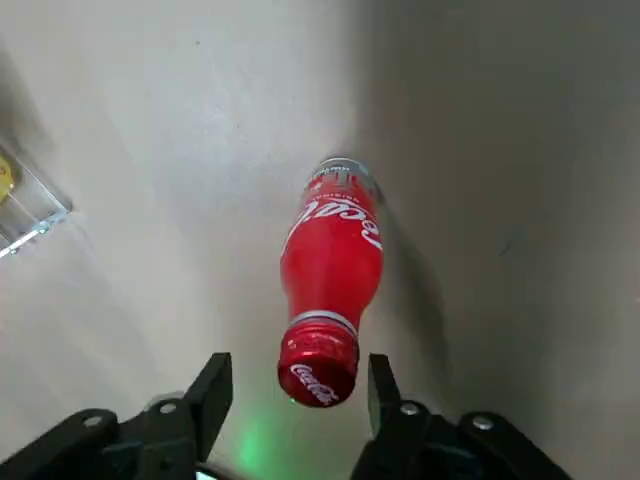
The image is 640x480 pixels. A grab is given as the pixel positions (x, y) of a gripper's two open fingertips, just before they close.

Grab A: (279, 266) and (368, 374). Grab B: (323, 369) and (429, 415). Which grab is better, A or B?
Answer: A

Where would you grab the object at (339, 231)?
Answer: [[262, 299], [390, 320]]

